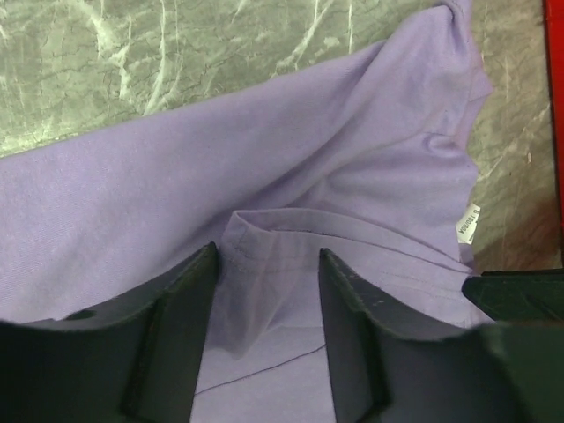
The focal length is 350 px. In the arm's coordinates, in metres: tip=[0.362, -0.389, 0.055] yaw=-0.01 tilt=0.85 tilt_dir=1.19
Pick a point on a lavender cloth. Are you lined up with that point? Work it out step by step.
Lavender cloth: pixel (339, 154)
Spot straight below the gripper: (255, 247)
Offset right in the image ~ 0.046 m
Offset up in the image ~ 0.044 m
Image right, in the arm's axes = (cos(yaw), sin(yaw)) = (cos(-0.01), sin(-0.01)) = (1.000, -0.010)
Image up, in the arm's axes = (-sin(yaw), cos(yaw)) = (0.010, 1.000)
Move = offset right * image right + offset up * image up = 0.046 * (1.000, -0.010) + 0.044 * (0.010, 1.000) = (0.046, 0.044) m
Goal = tip + move = (0.362, -0.389) + (0.046, 0.044) = (0.408, -0.345) m
Distance to move = sqrt(0.046**2 + 0.044**2) = 0.064 m
Lined up (within 0.02 m)? 0.064 >= 0.02, so no
